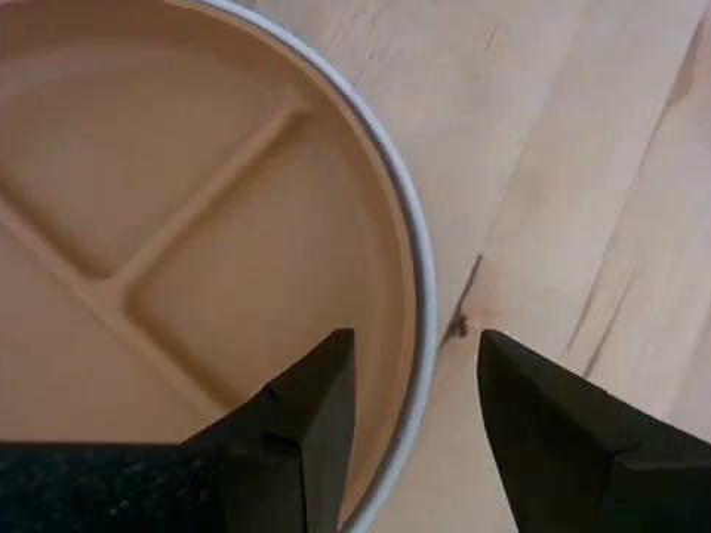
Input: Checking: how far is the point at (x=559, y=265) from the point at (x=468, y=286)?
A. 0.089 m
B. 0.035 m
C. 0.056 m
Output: B
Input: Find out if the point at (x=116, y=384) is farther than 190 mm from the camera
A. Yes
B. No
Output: B
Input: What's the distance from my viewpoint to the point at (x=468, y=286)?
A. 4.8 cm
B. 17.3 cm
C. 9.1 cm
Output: B
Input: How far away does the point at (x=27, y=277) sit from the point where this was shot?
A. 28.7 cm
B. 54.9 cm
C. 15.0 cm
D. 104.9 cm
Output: C
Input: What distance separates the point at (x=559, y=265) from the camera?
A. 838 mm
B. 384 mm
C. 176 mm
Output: C
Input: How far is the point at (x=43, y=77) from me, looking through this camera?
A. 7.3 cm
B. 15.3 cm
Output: B
